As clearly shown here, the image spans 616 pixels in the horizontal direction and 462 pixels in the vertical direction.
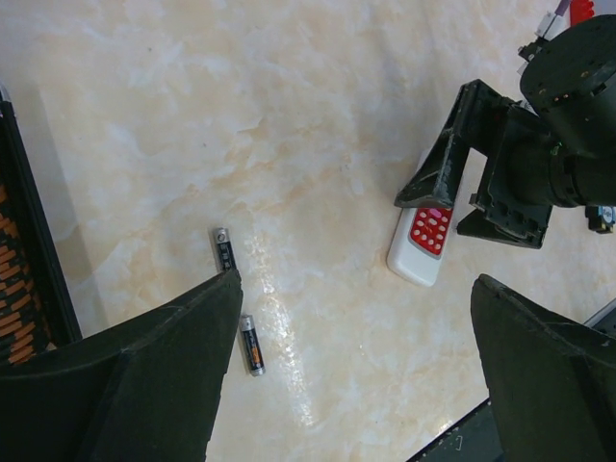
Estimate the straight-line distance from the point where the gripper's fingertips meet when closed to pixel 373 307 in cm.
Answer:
22.3

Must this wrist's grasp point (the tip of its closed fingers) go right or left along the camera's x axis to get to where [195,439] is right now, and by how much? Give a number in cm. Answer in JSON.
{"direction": "left", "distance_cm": 4.6}

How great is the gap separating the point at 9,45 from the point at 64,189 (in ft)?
0.288

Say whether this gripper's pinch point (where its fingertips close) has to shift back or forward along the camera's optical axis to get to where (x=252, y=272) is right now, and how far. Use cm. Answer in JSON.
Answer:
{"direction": "forward", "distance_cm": 16.5}

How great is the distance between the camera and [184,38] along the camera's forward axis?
1.018ft

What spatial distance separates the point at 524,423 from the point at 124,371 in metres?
0.090

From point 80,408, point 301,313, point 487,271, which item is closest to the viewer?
point 80,408

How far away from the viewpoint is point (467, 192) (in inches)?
17.28

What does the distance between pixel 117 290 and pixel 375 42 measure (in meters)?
0.315

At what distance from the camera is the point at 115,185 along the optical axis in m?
0.277

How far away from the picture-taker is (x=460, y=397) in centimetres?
39.8

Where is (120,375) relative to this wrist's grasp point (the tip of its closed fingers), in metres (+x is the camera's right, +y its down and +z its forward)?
(-0.049, 0.006, -0.071)

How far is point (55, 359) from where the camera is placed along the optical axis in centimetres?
8.0

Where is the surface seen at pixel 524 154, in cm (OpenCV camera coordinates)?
(16.0, -5.7, 29.1)

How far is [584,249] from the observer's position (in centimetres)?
54.7

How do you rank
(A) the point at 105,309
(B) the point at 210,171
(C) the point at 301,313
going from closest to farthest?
(A) the point at 105,309 → (B) the point at 210,171 → (C) the point at 301,313

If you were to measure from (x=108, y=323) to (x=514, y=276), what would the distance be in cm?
41.2

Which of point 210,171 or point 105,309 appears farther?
point 210,171

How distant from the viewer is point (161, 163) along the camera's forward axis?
292 millimetres

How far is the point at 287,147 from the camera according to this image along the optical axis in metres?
0.340

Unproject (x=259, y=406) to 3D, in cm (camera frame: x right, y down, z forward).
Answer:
(-3.4, 12.6, 30.3)

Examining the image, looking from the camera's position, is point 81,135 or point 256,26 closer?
point 81,135

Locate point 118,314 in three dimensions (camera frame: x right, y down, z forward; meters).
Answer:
(-0.116, 0.051, 0.269)

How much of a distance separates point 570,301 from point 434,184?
0.328m

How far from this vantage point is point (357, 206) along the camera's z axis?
1.202ft

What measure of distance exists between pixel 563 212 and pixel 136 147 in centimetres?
52.2
